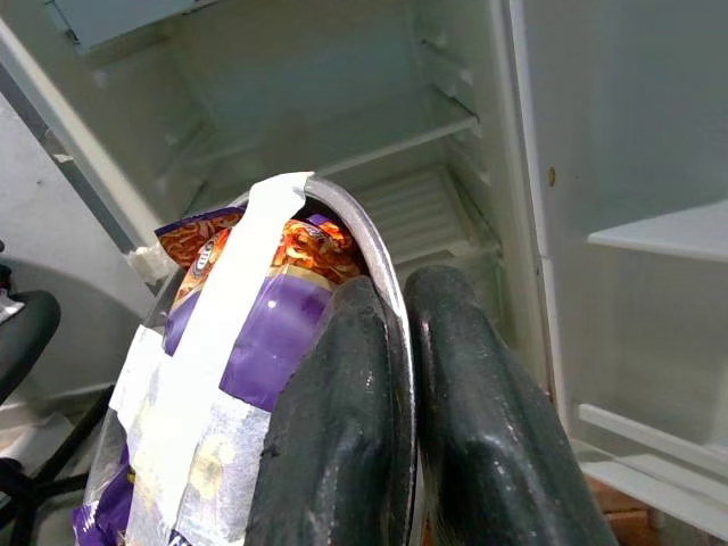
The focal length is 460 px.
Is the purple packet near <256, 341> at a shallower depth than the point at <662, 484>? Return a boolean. true
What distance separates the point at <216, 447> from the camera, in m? 0.110 m
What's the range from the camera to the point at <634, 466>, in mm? 463 mm
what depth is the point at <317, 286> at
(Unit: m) 0.115 m
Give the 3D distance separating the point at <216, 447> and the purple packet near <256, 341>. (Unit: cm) 2.6 cm
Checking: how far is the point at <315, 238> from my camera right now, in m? 0.119 m
